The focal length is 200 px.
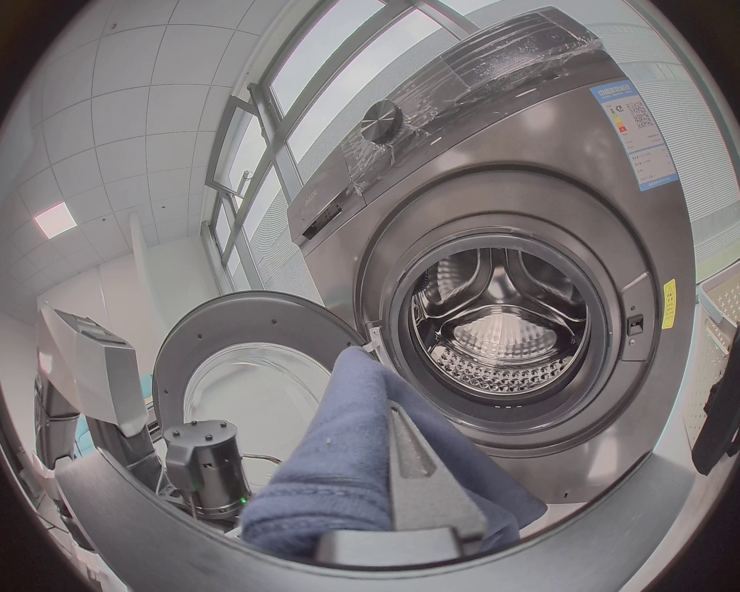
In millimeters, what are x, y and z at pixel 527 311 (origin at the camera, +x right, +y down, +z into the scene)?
(393, 40, 420)

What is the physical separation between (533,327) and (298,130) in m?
1.917

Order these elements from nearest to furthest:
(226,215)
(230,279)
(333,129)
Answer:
(333,129)
(226,215)
(230,279)

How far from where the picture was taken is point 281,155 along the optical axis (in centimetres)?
132.8

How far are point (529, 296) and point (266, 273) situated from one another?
2.429 meters

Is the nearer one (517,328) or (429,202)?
(429,202)

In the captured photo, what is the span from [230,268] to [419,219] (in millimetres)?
3816

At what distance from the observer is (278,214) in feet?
5.471

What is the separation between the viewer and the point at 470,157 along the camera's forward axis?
6.72 inches

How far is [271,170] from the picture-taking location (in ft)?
5.114

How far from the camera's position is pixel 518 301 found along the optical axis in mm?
428

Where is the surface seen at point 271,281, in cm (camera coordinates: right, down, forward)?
(-112.8, -15.8, 214.9)

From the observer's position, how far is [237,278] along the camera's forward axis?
2.958 meters

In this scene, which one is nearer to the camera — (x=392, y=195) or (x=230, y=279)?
(x=392, y=195)

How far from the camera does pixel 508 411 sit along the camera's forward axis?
0.271 metres

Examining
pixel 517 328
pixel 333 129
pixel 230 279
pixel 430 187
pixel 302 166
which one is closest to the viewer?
pixel 430 187

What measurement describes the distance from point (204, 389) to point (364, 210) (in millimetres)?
385

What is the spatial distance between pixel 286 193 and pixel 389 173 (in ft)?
4.635

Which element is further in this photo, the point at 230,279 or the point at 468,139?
the point at 230,279

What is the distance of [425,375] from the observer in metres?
0.361

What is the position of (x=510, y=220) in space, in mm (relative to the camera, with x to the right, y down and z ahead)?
(149, -79, 178)

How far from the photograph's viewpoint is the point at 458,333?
578 mm

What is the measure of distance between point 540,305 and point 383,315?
1.294 feet
